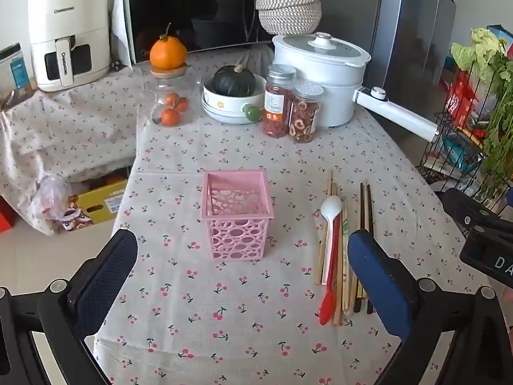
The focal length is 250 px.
the pink perforated holder depth from viewpoint - 0.338 m
real distance the pink perforated holder at x=236, y=203 to the squash at x=232, y=81 - 0.303 m
the pink perforated holder_width - 0.076 m
the squash at x=232, y=81 physical width - 0.097 m
